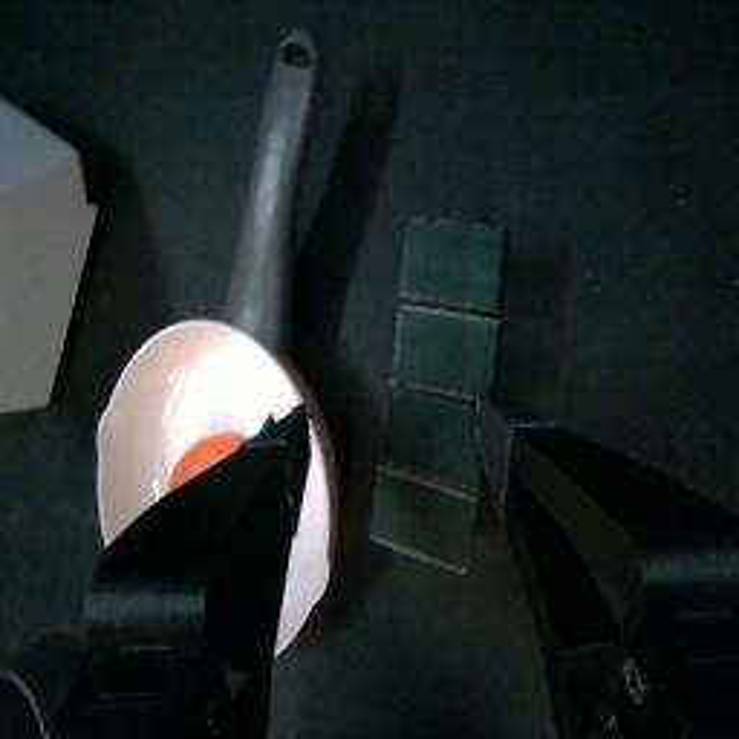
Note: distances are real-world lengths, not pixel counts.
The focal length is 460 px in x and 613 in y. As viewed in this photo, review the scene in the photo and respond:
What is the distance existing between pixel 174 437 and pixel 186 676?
0.176m

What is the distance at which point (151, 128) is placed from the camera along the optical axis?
239 millimetres

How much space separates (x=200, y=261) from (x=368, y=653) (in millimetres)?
166

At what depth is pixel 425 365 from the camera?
0.506ft

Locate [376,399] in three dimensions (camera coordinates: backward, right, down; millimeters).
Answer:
(-205, 2, 11)

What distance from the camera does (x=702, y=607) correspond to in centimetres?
7.1

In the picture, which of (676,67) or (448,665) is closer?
(676,67)

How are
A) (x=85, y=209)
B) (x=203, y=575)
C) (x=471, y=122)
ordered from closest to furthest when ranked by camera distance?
(x=203, y=575) → (x=471, y=122) → (x=85, y=209)

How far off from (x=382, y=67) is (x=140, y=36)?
0.453 feet

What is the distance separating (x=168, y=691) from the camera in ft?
0.217

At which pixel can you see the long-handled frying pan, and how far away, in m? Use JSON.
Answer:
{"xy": [220, 388], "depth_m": 0.224}

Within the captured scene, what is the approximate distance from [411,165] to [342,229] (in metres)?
0.037

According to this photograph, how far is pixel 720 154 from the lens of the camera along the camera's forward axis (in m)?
0.163

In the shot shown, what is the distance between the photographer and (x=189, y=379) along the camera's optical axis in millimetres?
221

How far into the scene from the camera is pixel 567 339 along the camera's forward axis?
0.592 ft

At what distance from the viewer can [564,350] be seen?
18.1 cm

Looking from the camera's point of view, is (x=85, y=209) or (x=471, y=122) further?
(x=85, y=209)

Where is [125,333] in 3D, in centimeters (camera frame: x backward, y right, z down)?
(-24.9, -13.6, -1.4)
